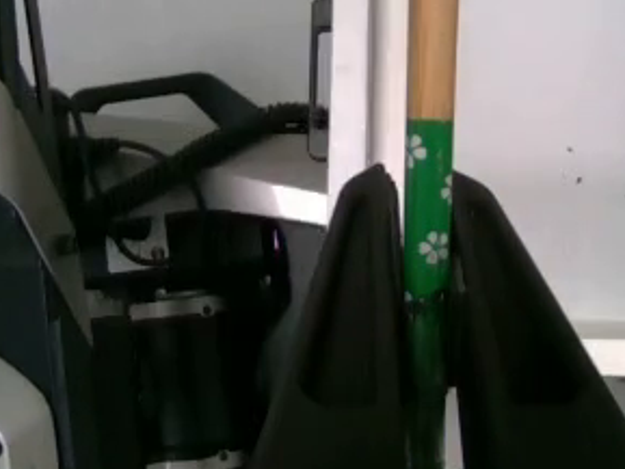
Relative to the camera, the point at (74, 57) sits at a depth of 1007 mm.
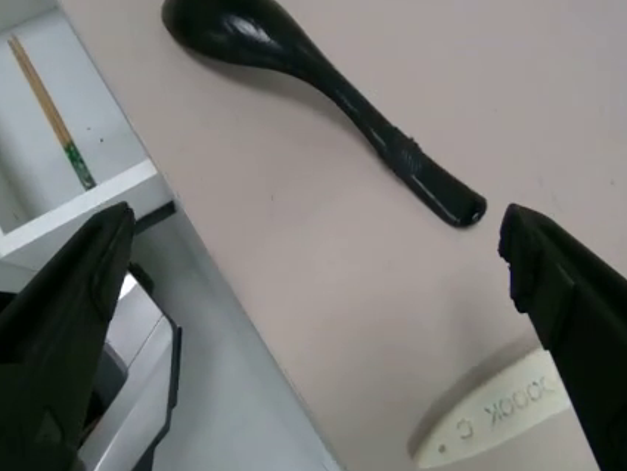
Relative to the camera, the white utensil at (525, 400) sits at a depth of 206 mm.
